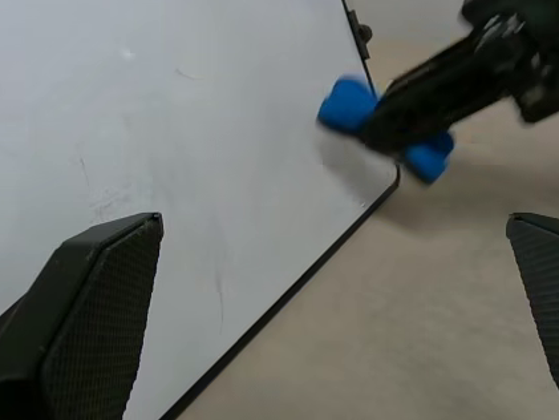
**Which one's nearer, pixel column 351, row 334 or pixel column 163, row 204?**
pixel column 163, row 204

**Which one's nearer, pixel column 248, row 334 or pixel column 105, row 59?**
pixel column 105, row 59

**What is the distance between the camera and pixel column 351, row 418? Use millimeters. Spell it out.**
one hundred seventy-five millimetres

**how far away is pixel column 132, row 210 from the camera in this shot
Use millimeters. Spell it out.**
one hundred seventy millimetres

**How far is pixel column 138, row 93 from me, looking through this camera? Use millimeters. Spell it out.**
one hundred seventy-six millimetres

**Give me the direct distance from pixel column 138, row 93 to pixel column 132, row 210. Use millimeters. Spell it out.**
forty millimetres

